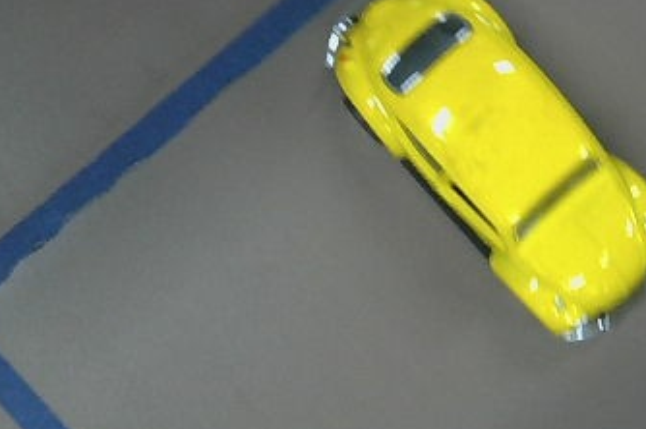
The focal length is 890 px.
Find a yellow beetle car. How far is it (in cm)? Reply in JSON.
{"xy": [496, 153], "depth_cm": 23.1}
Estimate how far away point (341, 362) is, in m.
0.262
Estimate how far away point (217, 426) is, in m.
0.262
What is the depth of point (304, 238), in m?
0.260
